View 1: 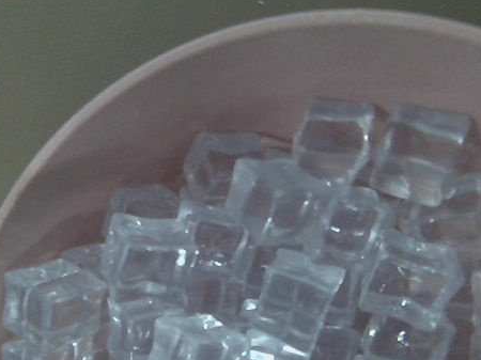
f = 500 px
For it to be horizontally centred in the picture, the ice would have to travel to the left.
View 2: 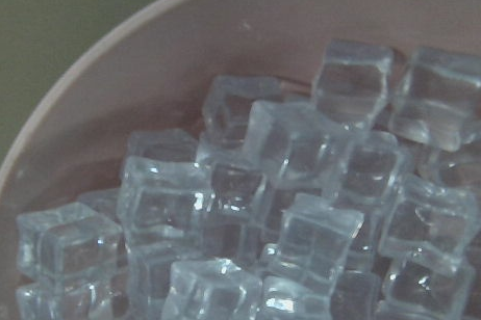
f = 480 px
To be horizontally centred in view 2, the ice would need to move left.
